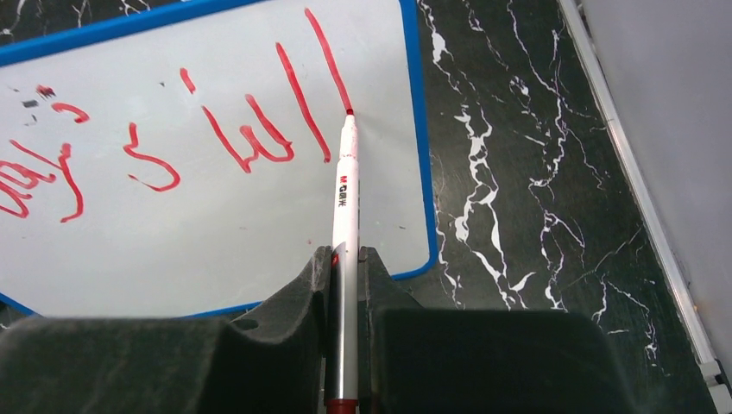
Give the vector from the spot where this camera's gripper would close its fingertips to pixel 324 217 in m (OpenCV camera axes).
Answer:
(-0.018, -0.014, 0.079)

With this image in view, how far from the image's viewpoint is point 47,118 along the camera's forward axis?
0.164m

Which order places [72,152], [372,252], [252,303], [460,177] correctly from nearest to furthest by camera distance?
[372,252]
[72,152]
[252,303]
[460,177]

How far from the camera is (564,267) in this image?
0.299 metres

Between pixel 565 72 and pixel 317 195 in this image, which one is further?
pixel 565 72

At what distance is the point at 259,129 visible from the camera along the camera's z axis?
0.179 meters

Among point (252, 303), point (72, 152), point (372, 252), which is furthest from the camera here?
point (252, 303)

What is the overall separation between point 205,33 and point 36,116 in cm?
8.9

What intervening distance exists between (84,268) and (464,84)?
1.048ft

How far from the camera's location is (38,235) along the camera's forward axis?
0.216 metres

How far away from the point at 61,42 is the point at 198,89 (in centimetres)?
5.0

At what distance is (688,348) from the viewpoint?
0.285m

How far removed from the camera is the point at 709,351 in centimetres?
28.4

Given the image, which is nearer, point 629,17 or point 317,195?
point 317,195

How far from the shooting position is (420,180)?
21.4 centimetres

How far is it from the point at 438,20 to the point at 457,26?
0.059 ft

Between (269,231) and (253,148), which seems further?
(269,231)

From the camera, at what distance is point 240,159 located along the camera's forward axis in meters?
0.191

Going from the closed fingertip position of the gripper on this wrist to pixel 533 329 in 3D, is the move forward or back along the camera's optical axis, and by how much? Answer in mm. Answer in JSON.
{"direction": "back", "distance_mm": 116}

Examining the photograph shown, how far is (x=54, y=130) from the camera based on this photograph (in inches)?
6.64

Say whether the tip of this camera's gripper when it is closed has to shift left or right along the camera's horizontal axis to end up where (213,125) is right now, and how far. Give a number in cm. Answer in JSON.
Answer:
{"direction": "left", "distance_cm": 6.4}

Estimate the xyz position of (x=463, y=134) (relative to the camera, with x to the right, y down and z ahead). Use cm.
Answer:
(8.3, -6.5, 31.9)

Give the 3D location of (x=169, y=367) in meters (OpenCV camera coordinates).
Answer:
(-0.017, 0.013, 0.031)

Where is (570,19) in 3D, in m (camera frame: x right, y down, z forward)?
(0.179, -0.169, 0.325)

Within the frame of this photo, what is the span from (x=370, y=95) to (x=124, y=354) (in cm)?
15.6

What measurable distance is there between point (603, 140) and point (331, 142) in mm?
248

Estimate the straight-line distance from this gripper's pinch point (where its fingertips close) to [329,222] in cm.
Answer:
8.4
